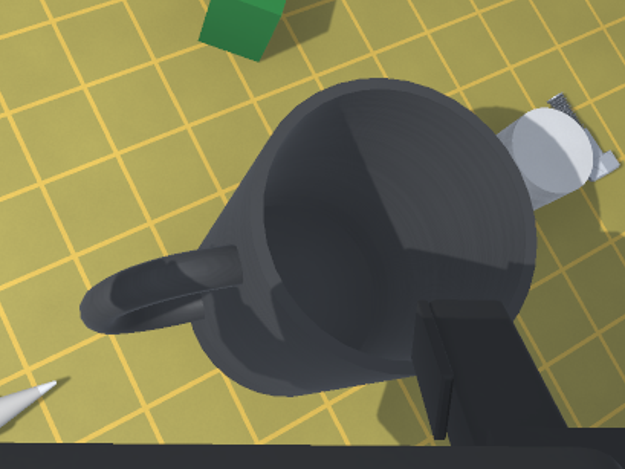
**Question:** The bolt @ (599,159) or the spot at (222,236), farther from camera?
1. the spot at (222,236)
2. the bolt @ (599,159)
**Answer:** 2.

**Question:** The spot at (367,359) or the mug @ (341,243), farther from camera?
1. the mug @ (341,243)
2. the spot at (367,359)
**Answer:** 1.

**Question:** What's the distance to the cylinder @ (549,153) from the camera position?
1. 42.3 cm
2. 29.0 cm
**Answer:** 2.

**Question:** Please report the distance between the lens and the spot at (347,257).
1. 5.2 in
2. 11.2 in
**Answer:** 2.

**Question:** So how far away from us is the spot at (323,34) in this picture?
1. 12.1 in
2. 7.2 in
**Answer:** 1.

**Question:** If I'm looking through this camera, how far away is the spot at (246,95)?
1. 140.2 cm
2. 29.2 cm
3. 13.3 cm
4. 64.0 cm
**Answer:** 2.

